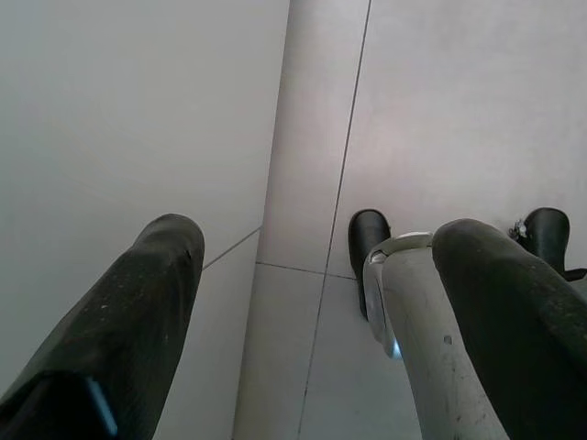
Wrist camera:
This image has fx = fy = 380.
How much distance lies between the spot at pixel column 522, row 176 and the white panel seen at column 138, row 120, point to point?
Best guess: 61 centimeters.

How much distance lies between the spot at pixel column 463, row 18 and the spot at pixel column 187, row 301, point to point?
Best guess: 66 centimeters.

How much distance lies between the spot at pixel column 512, row 263 and the spot at pixel column 437, row 91, point to point?
Best guess: 60 centimeters.

How much distance lies between the spot at pixel column 321, row 79 and the spot at pixel column 483, row 181, point to point?
Best guess: 31 centimeters.

Is the white panel seen at column 138, row 120 nearer to the point the photo was taken from than the spot at pixel column 512, row 263?
no

Find the distance between the spot at pixel column 321, row 79 and the camera.
Close to 60 centimeters.

